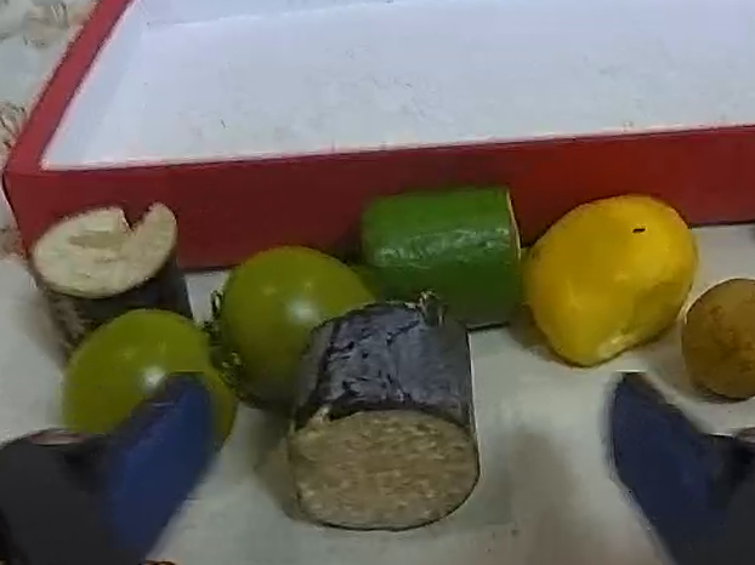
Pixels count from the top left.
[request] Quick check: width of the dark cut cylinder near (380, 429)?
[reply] About 3.1 centimeters
